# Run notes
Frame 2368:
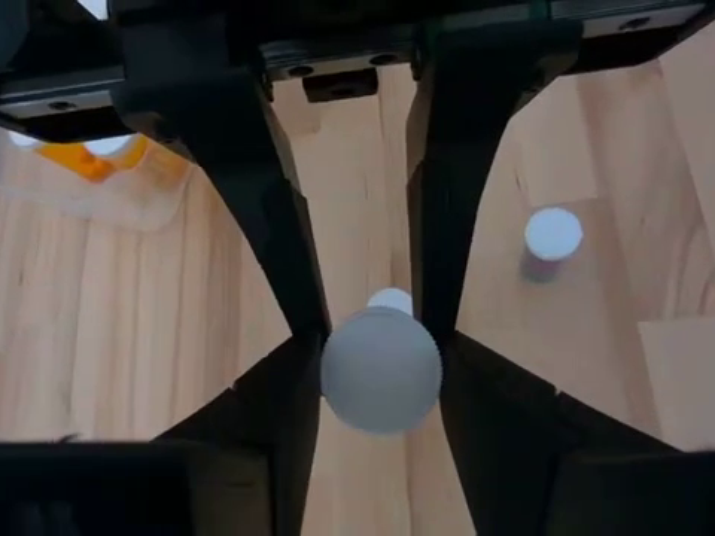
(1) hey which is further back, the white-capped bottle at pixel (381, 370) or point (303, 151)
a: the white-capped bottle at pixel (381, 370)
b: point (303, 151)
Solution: b
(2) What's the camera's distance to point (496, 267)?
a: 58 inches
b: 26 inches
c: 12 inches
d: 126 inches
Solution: c
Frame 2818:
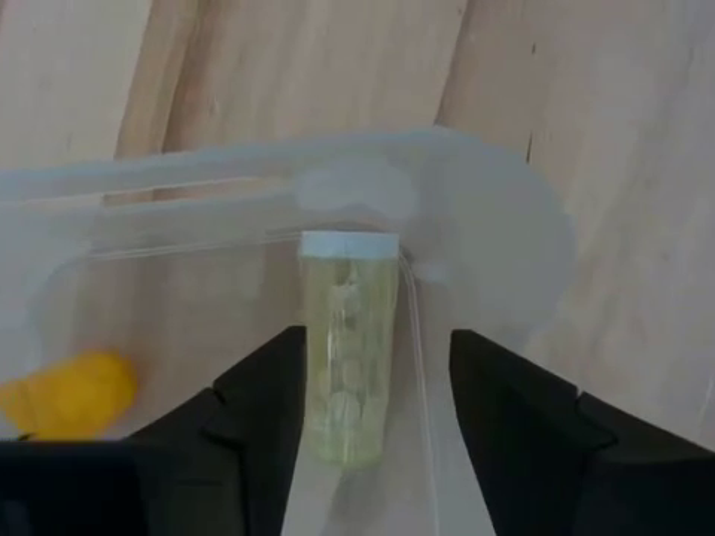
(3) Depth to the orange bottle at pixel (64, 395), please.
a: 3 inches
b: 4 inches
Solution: b
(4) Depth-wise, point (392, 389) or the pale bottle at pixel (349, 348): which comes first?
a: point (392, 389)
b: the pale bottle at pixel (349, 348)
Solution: b
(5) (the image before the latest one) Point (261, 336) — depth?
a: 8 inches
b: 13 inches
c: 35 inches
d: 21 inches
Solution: b
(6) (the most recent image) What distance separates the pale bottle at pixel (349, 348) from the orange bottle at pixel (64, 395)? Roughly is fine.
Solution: 3 inches
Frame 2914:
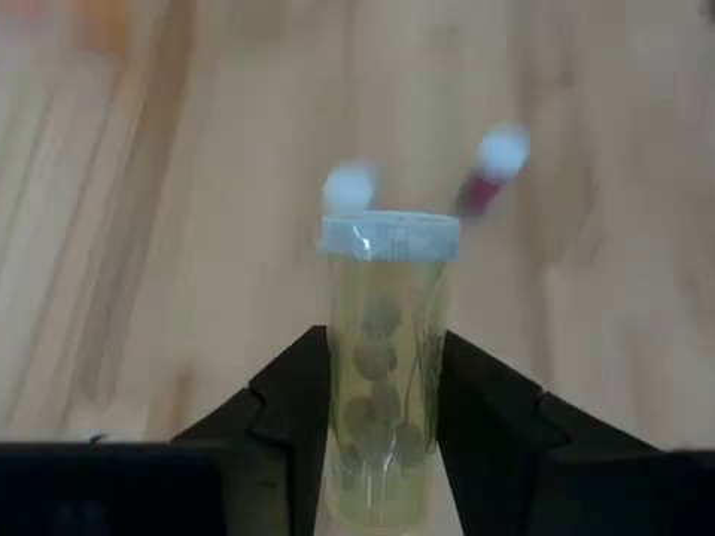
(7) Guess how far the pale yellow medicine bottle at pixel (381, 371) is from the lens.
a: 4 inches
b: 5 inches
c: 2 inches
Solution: a
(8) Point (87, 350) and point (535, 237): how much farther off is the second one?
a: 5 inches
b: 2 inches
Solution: b
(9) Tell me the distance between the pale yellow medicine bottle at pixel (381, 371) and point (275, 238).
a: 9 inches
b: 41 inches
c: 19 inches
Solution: a
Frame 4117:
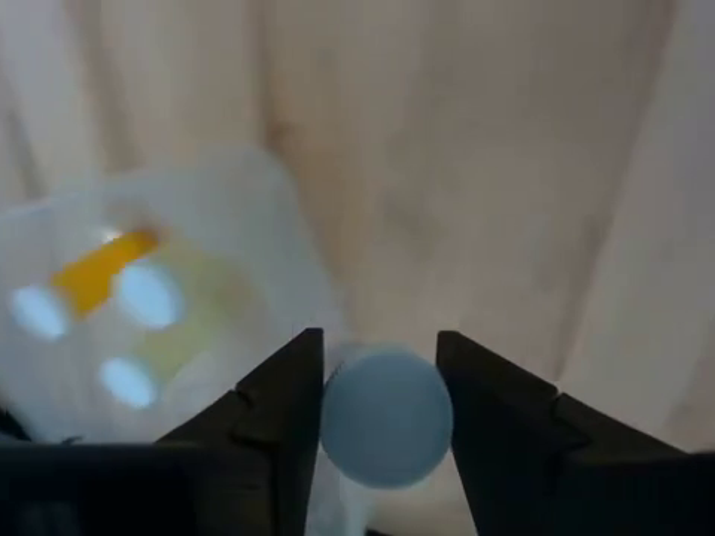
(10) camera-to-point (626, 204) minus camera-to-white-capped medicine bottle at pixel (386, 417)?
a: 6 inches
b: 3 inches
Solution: b
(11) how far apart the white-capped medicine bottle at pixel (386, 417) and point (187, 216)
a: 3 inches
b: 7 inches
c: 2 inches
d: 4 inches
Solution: b
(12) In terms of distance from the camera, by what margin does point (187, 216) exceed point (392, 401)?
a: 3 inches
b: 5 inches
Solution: b
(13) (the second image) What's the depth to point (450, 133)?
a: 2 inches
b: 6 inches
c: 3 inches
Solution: b
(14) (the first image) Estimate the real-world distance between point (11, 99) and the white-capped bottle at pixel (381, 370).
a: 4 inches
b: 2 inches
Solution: a
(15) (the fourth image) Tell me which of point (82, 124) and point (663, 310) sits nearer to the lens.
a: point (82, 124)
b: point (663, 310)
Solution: b
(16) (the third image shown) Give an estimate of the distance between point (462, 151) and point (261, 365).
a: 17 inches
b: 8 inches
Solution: b
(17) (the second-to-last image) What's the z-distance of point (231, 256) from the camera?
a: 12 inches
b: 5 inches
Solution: a
